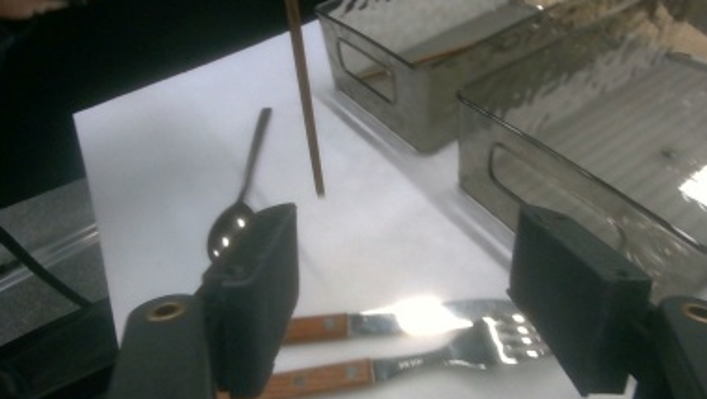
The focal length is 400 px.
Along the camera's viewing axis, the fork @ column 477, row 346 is 0.20 metres out.
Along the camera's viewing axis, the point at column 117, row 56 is 1.00 metres out.
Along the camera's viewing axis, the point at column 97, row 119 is 0.43 metres out.
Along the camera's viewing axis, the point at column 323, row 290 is 0.25 metres out.
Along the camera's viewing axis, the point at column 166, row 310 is 0.07 metres out.
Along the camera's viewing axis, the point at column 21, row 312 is 1.11 metres out.
